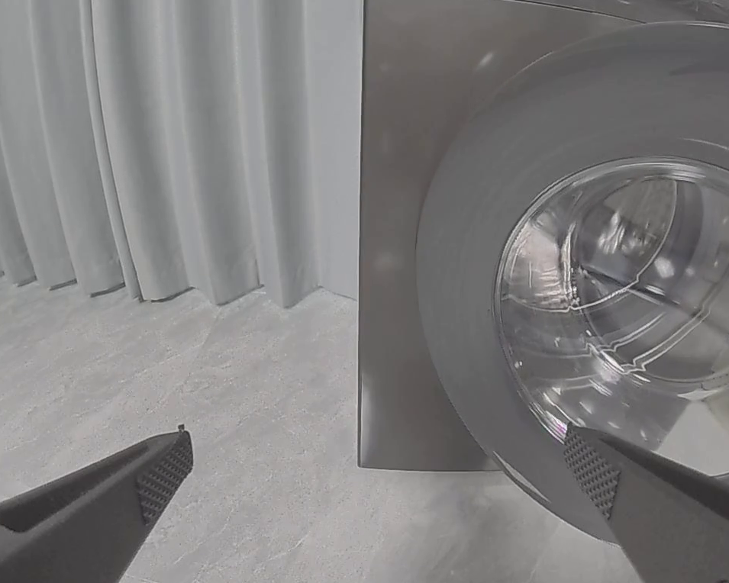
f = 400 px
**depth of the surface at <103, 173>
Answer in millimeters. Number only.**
850

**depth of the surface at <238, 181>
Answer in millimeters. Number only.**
965

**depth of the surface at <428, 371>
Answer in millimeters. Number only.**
531

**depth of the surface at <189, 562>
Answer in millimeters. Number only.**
533

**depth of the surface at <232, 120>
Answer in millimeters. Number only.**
877

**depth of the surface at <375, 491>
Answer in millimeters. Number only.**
660

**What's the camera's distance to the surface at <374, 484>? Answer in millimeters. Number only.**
672

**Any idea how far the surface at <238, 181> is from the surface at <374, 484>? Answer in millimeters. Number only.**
760

